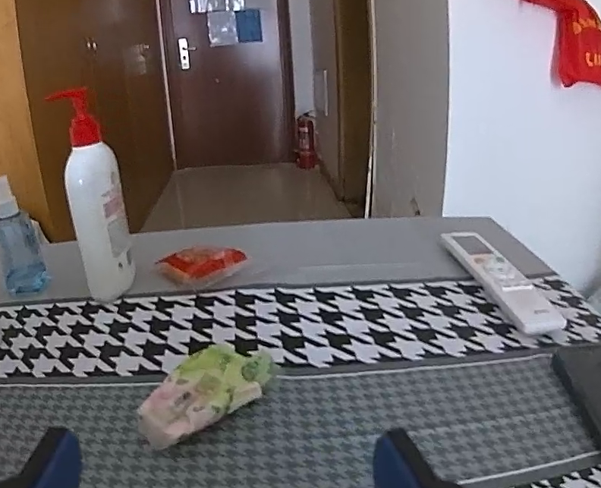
Measured from the camera, the closer of point x=132, y=133 and point x=372, y=305 is point x=372, y=305.
The real-world distance between point x=4, y=471 and point x=127, y=341 is approximately 15.0cm.
The distance from the camera to point x=215, y=291 is 41.7cm.
The camera is separated from point x=4, y=471 by 21.3cm.
The straight-line distance between point x=215, y=291 and point x=536, y=153 is 128.9cm.
Seen from the camera, point x=127, y=341 lies at a depth of 34.5cm.
